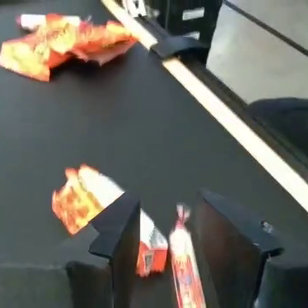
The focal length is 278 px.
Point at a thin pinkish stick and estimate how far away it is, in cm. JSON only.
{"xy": [185, 256], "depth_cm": 14.0}
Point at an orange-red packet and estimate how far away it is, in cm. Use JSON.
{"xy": [80, 198], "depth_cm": 15.4}
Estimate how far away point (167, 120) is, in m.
0.219
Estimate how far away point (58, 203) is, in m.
0.159
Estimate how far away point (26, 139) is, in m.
0.200
